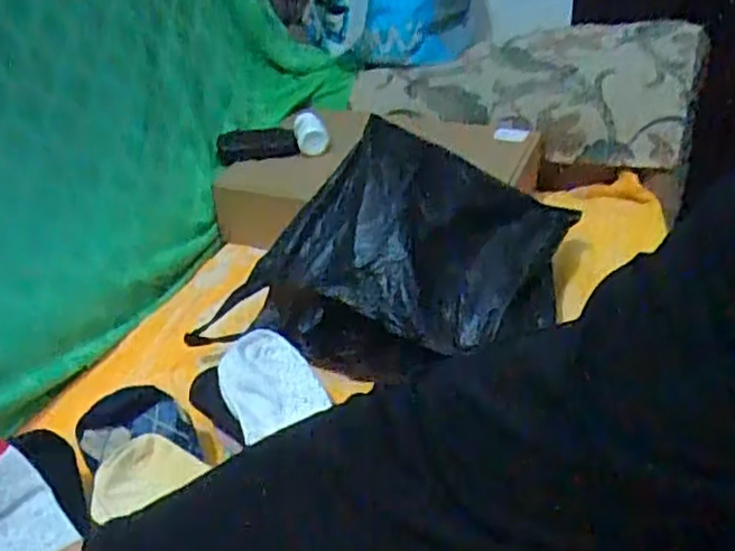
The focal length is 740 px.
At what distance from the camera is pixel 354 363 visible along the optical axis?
74.8cm

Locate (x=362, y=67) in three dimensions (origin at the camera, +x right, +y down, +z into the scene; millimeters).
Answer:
(-9, -330, 1194)

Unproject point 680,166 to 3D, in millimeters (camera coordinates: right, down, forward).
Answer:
(410, -143, 1030)

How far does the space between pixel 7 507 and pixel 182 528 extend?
20.0cm

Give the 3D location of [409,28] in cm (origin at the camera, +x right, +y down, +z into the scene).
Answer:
(6.5, -39.4, 121.0)

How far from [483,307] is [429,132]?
381 millimetres

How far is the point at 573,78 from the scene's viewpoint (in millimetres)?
1078

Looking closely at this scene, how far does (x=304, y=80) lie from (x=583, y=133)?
0.421m

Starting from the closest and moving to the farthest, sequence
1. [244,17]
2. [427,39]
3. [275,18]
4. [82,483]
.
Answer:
1. [82,483]
2. [244,17]
3. [275,18]
4. [427,39]

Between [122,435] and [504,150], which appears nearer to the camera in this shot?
[122,435]

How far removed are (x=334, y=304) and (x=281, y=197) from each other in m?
0.376

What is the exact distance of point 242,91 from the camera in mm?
1087

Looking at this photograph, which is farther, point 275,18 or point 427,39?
point 427,39

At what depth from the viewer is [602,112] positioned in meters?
1.050

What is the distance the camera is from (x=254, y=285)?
2.493 ft

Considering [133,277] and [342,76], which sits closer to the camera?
[133,277]

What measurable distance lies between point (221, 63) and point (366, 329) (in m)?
0.459

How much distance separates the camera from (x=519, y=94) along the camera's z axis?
1.079 m

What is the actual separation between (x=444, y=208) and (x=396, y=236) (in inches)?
2.46

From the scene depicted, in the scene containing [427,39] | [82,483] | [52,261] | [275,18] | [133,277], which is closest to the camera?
[82,483]

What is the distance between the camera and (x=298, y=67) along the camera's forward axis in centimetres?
115.7

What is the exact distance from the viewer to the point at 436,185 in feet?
2.602

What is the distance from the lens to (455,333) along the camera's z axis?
74.1cm
